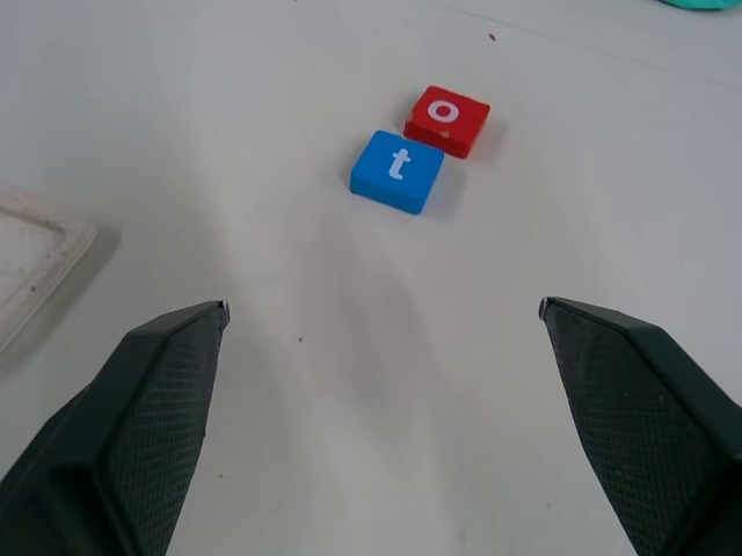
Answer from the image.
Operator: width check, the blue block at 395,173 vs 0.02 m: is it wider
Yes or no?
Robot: Yes.
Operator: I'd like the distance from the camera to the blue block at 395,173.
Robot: Roughly 18.8 cm.
